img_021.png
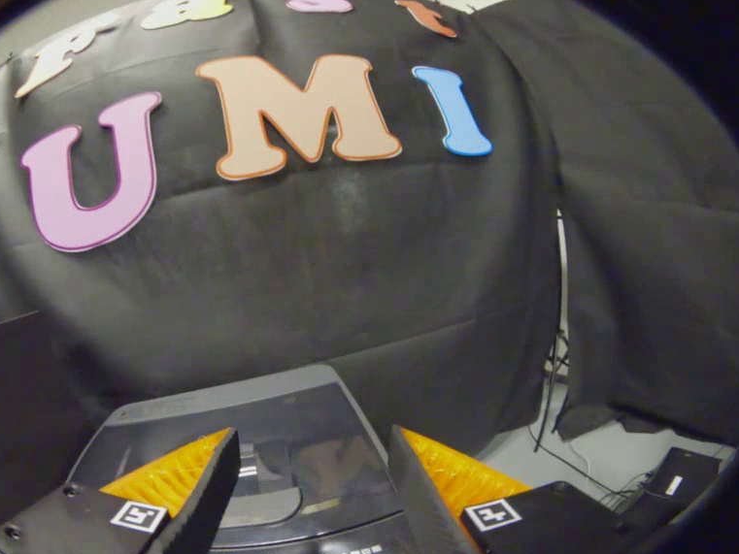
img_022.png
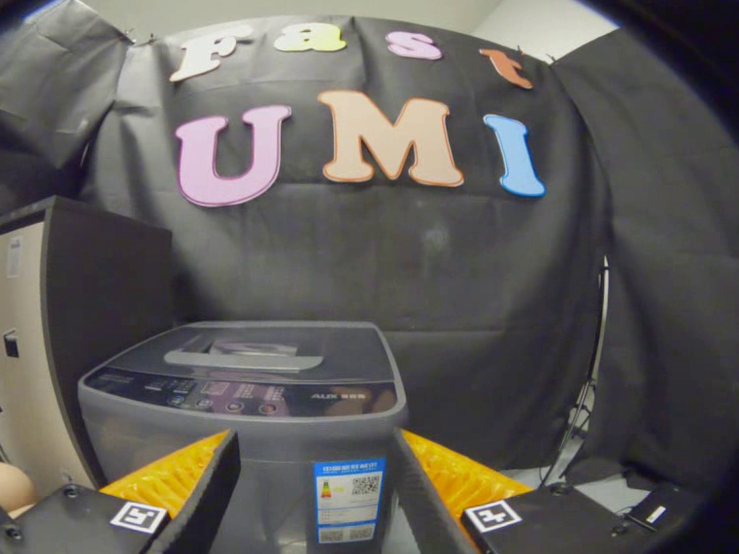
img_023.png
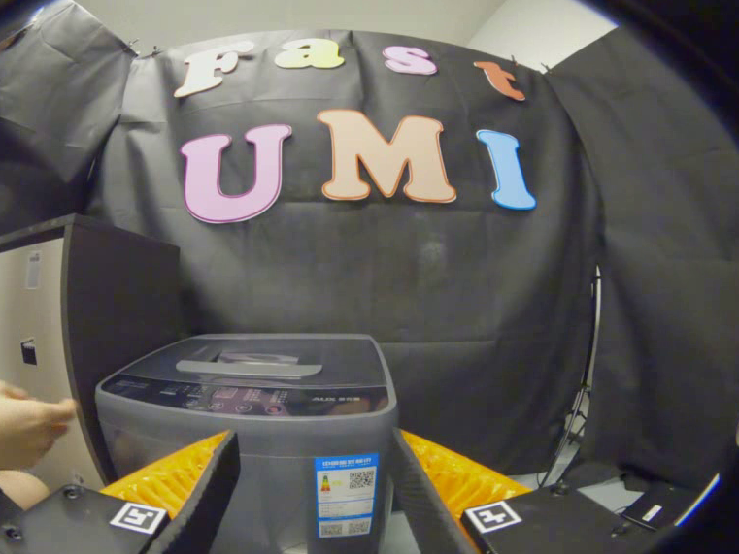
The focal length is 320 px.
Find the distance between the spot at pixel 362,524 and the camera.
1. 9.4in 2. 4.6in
1
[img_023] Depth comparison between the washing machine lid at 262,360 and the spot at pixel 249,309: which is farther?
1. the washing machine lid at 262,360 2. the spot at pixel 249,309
2
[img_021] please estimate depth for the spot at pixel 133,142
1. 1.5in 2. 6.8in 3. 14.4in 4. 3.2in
3
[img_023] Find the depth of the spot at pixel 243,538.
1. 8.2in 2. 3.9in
1
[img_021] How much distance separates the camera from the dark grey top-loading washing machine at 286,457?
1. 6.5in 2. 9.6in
2
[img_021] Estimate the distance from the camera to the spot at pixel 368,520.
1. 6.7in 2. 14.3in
1
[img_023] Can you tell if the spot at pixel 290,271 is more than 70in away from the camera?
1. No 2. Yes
1
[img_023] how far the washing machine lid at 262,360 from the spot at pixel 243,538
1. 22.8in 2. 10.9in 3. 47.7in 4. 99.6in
2
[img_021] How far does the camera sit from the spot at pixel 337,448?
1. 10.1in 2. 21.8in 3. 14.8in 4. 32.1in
1
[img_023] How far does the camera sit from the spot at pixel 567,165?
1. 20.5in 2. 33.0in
2
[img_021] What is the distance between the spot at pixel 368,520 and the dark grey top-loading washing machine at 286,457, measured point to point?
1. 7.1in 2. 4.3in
2
